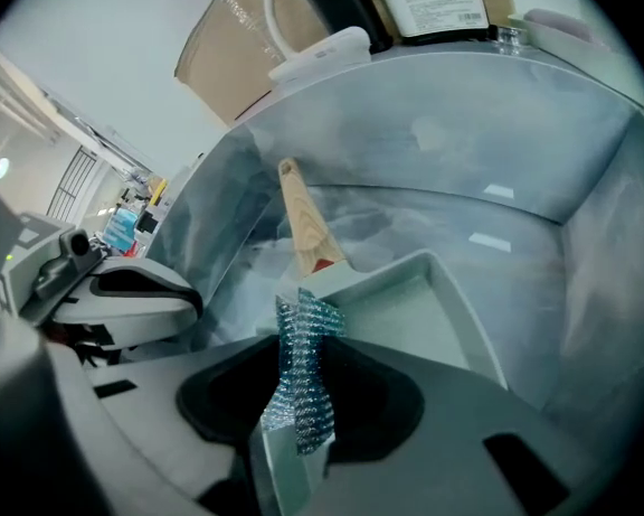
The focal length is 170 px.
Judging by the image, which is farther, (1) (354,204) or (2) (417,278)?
(1) (354,204)

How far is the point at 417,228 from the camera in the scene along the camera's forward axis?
15.7 cm

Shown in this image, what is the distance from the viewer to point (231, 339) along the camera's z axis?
0.189 m

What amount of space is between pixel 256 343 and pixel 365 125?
0.183m

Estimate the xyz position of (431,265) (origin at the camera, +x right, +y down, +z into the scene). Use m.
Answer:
(0.080, 0.006, 0.114)

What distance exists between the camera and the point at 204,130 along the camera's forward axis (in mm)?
421

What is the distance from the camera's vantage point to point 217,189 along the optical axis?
0.212 m

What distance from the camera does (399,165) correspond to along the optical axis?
150 mm

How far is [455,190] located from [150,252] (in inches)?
14.26

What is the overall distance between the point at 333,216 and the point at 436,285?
0.139m

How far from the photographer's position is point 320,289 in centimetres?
13.2

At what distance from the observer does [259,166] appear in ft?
0.831

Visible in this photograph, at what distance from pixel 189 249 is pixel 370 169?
26.0 centimetres

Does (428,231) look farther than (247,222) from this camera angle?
No

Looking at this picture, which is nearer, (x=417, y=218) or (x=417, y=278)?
(x=417, y=278)

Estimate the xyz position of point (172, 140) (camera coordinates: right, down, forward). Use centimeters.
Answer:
(-69.9, -56.9, 52.5)

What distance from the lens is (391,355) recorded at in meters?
0.069
